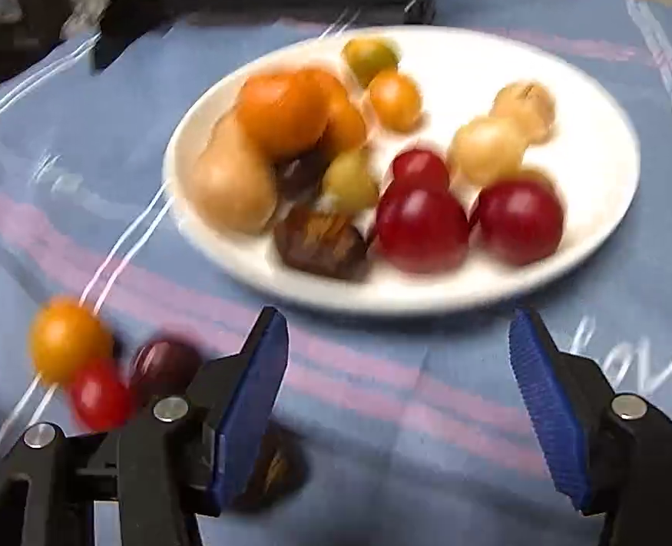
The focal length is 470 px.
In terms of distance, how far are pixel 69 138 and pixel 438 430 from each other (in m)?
0.34

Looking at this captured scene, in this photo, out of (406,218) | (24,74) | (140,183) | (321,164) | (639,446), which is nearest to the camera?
(639,446)

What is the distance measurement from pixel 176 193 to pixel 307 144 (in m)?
0.07

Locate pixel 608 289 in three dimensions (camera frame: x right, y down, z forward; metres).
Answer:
(0.118, 0.011, 0.183)

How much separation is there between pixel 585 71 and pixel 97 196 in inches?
14.00

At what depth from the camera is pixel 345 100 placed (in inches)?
9.51

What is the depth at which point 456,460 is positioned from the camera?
0.15m

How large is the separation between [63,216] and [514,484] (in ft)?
0.91

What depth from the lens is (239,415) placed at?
8.7 centimetres

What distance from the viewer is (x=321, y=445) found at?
0.533ft

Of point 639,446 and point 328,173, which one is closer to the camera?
point 639,446

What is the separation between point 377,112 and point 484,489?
21.0 centimetres

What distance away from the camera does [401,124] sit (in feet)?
0.87

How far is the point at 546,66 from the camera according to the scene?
10.53 inches

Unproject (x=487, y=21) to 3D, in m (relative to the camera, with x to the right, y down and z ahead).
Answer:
(0.136, -0.230, 0.374)

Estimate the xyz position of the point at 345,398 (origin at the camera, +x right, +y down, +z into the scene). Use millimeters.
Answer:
(3, 47, 173)

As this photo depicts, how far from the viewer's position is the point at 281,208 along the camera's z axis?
231 millimetres

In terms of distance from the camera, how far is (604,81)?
282mm

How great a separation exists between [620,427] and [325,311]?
142 millimetres

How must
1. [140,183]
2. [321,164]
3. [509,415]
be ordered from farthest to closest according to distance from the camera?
[140,183] → [321,164] → [509,415]

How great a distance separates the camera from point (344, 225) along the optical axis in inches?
7.42

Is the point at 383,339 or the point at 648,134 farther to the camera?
the point at 648,134

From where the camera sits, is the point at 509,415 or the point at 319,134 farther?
the point at 319,134
